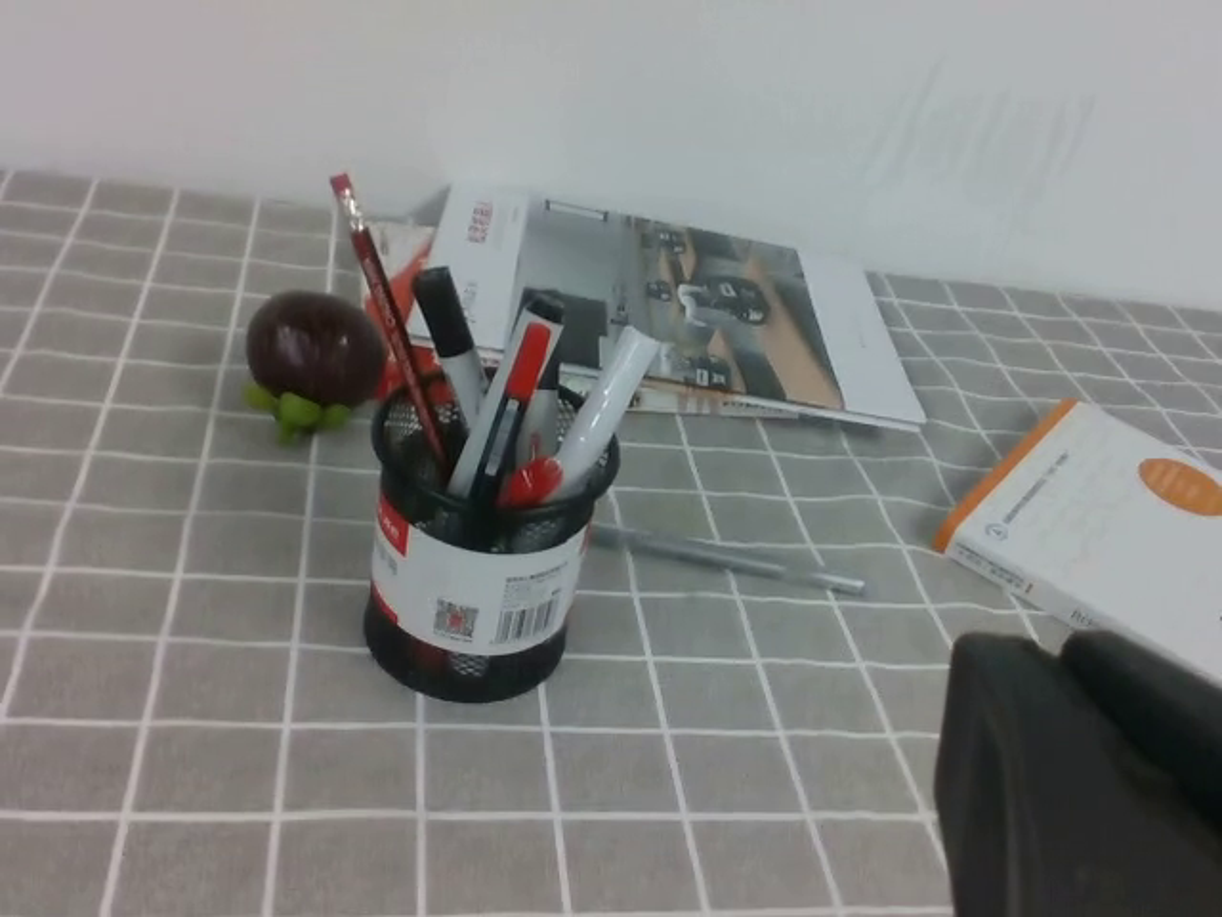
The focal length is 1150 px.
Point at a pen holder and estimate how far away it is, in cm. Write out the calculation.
Position in the image: (472, 583)
Edge pixels: (374, 533), (575, 580)
Apparent size = √((575 - 374)² + (580 - 533)²) = 206 px
Real size ≈ 7.7 cm
Depth = focal length × real size / apparent size = 1150 × 7.7 / 206 = 43.0 cm
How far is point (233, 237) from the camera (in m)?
0.713
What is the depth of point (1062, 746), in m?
0.084
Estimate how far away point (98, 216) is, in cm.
70.2
